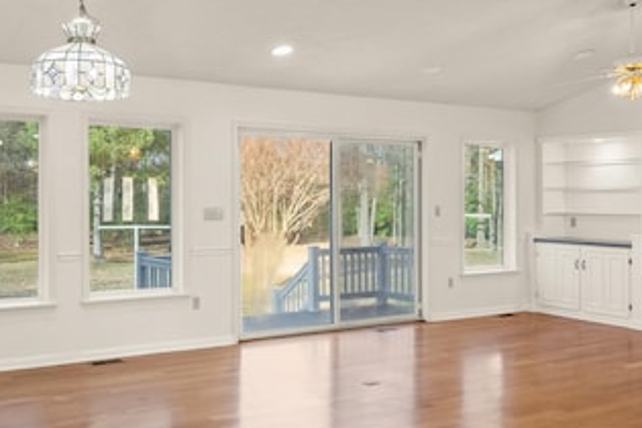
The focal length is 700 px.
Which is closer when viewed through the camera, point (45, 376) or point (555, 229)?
point (45, 376)

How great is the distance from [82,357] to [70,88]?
3.65 m

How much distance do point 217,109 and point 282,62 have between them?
80cm

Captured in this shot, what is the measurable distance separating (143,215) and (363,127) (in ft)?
8.82

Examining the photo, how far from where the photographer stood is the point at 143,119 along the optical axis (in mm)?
6273

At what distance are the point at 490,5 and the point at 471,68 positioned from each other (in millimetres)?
1509

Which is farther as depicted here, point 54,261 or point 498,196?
point 498,196

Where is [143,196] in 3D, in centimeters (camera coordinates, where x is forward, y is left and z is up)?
(645, 169, 16)

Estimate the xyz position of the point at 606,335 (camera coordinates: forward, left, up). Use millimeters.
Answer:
(7673, -2938, -1272)

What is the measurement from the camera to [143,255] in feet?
21.1

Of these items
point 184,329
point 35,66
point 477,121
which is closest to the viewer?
point 35,66

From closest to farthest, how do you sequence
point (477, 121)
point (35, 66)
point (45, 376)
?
point (35, 66), point (45, 376), point (477, 121)

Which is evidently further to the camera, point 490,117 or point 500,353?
point 490,117

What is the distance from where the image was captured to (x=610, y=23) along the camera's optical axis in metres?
6.71

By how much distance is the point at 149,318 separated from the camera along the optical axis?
6.34 meters

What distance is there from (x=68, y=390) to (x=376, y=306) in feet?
13.1

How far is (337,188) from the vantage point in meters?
7.63

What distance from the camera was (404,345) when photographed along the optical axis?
6.95 metres

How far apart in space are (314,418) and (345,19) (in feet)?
10.3

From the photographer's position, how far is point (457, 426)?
4434mm

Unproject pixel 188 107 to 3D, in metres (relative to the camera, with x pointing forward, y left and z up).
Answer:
(6.53, 1.27, 1.02)

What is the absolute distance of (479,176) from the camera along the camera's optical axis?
9012mm

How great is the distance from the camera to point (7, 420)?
4.24 m
